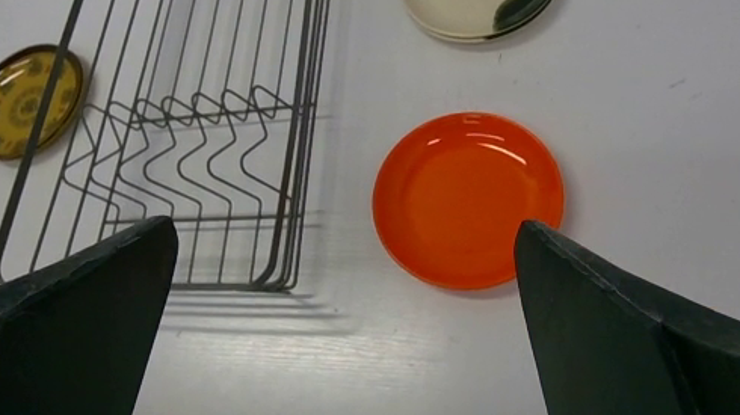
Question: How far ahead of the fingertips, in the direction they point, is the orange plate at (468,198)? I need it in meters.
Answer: 0.207 m in the pointing direction.

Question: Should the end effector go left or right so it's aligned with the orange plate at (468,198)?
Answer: For the orange plate at (468,198), it's right.

